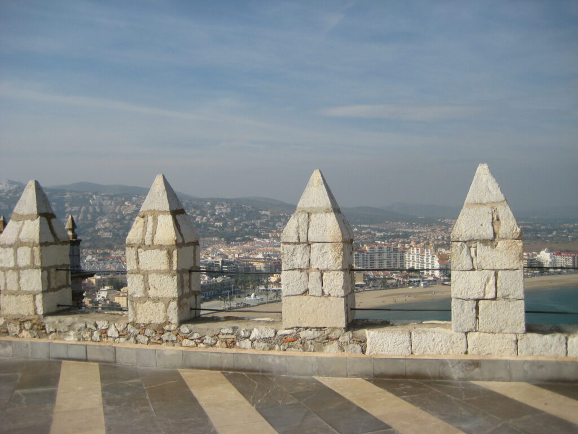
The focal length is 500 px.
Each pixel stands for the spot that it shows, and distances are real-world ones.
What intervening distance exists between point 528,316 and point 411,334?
6.24 meters

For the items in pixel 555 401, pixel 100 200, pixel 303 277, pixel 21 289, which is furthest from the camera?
pixel 100 200

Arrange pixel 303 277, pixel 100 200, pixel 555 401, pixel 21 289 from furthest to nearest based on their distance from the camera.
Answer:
pixel 100 200, pixel 21 289, pixel 303 277, pixel 555 401

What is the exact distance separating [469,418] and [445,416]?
20 centimetres

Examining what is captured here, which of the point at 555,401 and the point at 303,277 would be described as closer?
the point at 555,401

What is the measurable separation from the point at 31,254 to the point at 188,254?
7.33ft

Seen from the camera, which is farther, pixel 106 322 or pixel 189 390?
pixel 106 322

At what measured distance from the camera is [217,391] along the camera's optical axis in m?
5.21

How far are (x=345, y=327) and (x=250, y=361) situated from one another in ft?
3.85

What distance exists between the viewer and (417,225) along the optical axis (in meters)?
15.4

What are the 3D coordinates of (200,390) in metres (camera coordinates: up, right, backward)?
(-1.81, -0.92, -5.26)

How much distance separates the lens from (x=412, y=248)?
865 centimetres

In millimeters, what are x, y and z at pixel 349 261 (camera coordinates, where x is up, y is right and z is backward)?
(-524, 718, -5957)

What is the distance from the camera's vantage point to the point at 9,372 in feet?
19.9

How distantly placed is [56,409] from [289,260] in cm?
279

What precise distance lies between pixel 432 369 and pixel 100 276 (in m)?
8.48

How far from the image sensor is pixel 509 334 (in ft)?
17.4

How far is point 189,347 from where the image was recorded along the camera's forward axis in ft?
20.2

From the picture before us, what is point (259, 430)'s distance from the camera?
4188mm

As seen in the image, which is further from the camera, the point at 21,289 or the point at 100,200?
the point at 100,200

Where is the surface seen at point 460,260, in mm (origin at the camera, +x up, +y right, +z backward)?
(-466, 1824, -5359)

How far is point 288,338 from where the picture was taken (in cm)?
588

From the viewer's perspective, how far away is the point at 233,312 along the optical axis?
7035 mm
